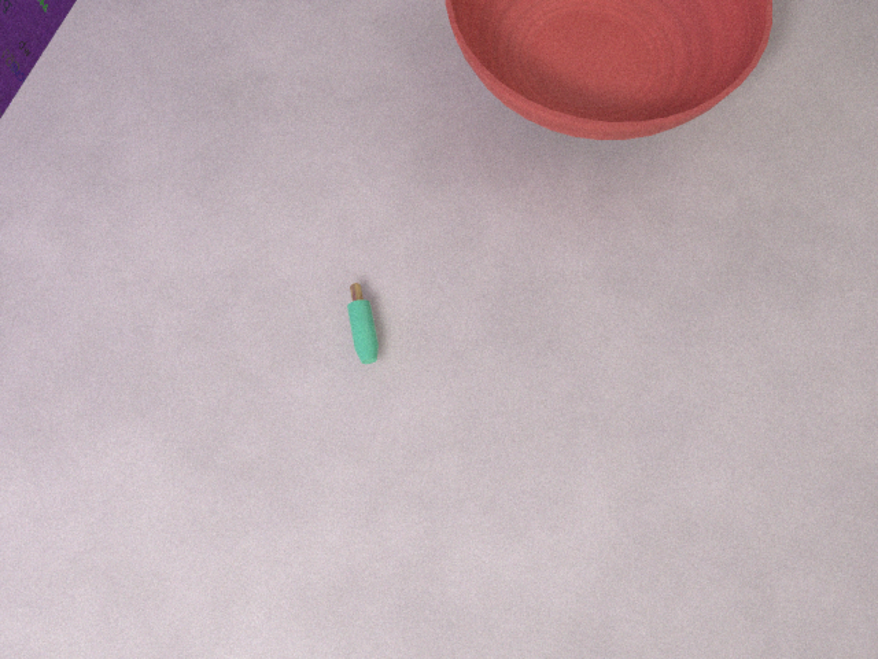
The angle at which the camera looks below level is 69°.
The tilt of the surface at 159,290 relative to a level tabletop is 0°.
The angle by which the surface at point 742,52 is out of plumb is 23°.
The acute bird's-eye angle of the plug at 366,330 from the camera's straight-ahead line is 12°.
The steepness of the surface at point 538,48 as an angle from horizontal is 0°.
